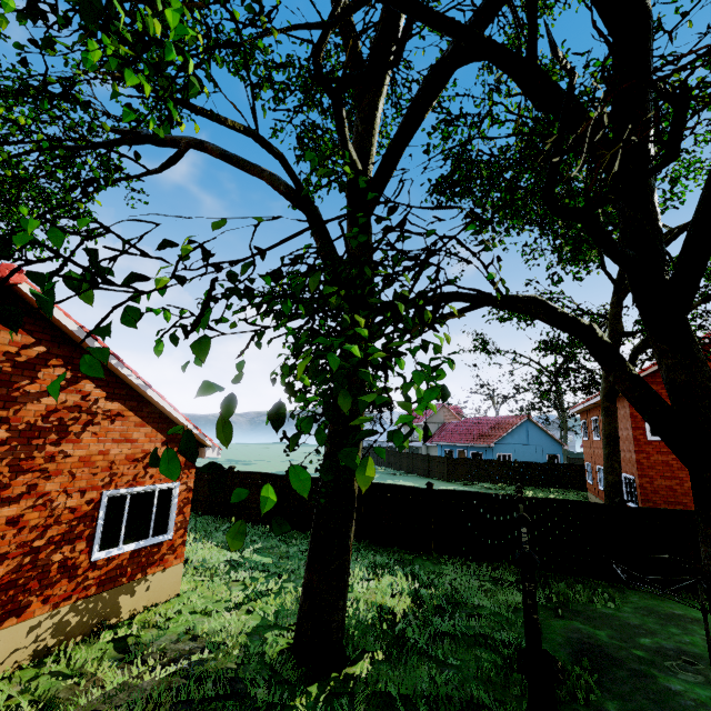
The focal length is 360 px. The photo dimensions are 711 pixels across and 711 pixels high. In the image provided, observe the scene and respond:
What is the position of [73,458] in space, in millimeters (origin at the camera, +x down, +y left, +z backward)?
(2127, 5830, -7359)

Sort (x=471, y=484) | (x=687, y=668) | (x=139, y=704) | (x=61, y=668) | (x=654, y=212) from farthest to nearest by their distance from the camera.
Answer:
(x=471, y=484) > (x=687, y=668) > (x=61, y=668) > (x=139, y=704) > (x=654, y=212)

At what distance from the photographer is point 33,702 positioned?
18.4 feet

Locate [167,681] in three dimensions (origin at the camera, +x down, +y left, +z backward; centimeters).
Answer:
(545, 315, -594)

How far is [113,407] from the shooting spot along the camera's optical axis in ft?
26.7

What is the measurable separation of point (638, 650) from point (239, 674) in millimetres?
8215

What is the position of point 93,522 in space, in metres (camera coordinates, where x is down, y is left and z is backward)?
(3.59, 5.62, -7.64)

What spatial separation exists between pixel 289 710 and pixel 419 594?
201 inches

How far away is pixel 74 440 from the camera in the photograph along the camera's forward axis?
7395mm

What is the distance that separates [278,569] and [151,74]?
12451 mm

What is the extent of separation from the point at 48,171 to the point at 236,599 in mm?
11462

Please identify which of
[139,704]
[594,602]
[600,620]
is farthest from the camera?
[594,602]

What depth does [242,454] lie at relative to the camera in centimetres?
6794

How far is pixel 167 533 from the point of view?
9.23 meters

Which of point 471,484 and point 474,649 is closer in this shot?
point 474,649

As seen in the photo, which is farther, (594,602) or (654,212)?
(594,602)

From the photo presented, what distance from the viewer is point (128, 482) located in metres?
8.36

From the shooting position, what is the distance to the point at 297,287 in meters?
1.87

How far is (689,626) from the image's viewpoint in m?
8.68

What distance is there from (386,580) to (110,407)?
336 inches

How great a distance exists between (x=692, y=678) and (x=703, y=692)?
43 cm

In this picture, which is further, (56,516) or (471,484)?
(471,484)

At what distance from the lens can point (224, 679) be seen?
6.09 metres
